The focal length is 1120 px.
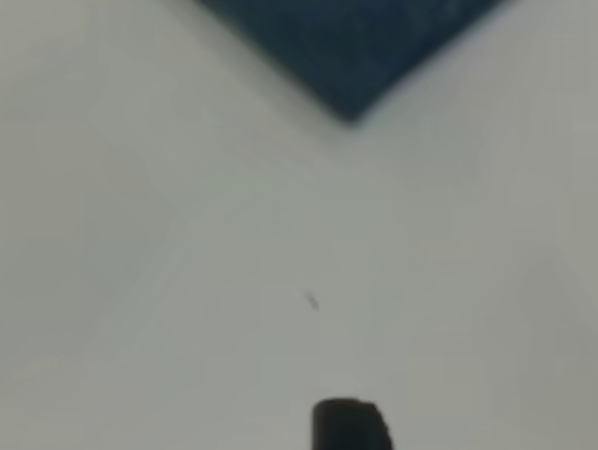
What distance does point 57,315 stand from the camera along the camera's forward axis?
0.579m

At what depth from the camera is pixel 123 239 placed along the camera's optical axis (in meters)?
0.591

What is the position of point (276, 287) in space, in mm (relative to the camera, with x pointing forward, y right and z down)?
(576, -12, 32)

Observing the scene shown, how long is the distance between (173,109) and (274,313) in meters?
0.134

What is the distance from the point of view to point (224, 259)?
584mm

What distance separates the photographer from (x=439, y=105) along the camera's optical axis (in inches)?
23.93

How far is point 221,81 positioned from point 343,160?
86 millimetres

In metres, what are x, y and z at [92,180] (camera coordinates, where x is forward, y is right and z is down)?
(0.607, -0.113, -0.024)

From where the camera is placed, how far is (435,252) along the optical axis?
0.573 meters

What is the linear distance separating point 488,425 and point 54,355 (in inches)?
8.60

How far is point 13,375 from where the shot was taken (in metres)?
0.568

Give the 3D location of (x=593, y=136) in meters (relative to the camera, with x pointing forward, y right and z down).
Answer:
(0.592, 0.150, -0.045)

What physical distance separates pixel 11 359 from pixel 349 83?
0.744ft

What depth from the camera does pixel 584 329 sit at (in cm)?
55.3

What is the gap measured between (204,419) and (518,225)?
185mm

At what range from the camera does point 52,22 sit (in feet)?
2.136

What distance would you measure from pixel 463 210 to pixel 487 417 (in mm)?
107

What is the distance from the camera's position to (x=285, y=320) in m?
0.569
